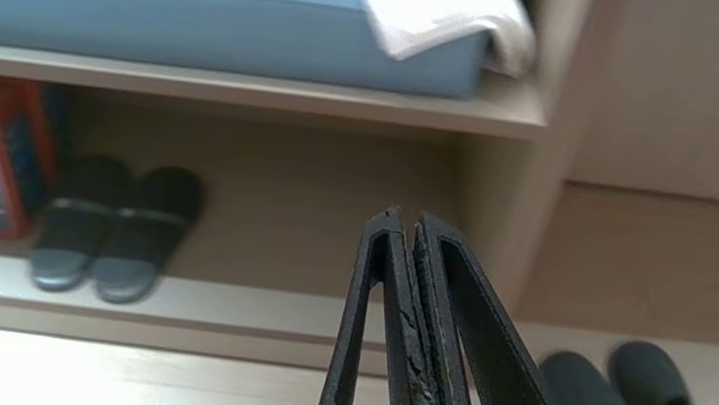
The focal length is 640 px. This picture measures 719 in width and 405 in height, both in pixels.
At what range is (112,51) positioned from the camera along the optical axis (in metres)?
0.63

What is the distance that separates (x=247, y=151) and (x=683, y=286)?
781mm

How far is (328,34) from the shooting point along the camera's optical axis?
0.61 m

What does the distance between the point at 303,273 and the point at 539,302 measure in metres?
0.39

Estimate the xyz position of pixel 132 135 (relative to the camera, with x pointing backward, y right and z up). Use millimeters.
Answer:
(-1119, -395, 115)

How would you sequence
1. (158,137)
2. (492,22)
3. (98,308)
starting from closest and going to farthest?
(492,22), (98,308), (158,137)

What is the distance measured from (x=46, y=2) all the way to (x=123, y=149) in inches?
19.81

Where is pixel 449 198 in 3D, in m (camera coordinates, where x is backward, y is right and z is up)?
(-1.072, 0.151, 0.005)

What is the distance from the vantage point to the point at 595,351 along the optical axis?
3.116ft

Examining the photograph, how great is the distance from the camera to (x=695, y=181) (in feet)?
4.10

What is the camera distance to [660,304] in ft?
3.39

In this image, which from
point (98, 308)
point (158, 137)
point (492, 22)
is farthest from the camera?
point (158, 137)

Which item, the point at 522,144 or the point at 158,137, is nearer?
the point at 522,144

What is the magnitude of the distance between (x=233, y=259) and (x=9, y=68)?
400 mm

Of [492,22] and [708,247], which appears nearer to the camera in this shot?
[492,22]

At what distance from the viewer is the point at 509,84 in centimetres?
67.3

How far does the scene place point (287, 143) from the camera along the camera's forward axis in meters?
1.15

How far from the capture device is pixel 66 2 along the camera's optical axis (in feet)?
1.99

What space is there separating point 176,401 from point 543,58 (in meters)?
0.61

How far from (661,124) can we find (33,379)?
1.12 metres

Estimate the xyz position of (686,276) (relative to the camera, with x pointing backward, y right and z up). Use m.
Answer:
(-1.089, 0.569, -0.129)

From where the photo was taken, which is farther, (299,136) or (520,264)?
(299,136)

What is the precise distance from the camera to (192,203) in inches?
38.43
